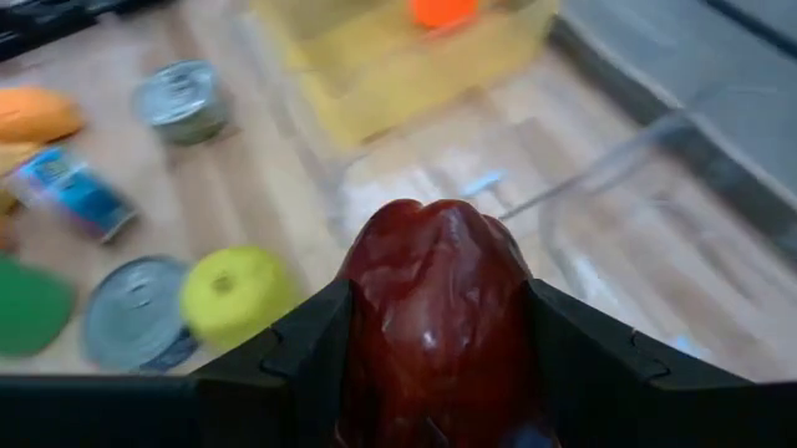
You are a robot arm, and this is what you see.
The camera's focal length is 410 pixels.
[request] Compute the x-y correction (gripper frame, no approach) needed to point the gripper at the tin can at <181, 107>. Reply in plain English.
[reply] The planar move that aligns the end effector with the tin can at <181, 107> is 221 mm to the left and 26 mm up.
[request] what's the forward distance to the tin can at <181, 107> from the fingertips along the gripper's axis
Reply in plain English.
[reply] The fingertips would come level with the tin can at <181, 107> after a forward move of 308 mm.
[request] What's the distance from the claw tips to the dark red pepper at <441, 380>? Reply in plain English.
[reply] The distance separating the dark red pepper from the fingertips is 30 mm.
